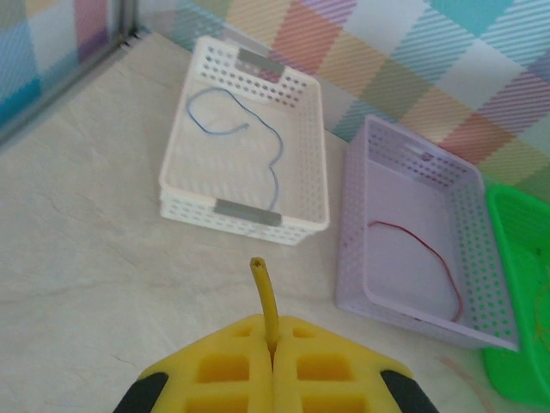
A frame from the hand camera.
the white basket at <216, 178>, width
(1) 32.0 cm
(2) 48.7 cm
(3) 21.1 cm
3
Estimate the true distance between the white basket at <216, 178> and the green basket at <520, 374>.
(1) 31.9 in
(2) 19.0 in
2
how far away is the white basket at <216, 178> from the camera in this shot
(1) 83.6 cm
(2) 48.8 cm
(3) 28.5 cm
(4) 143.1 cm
2
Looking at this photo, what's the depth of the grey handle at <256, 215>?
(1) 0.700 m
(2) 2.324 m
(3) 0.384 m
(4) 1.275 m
3
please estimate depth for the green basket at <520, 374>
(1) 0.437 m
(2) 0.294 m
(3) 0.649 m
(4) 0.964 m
1
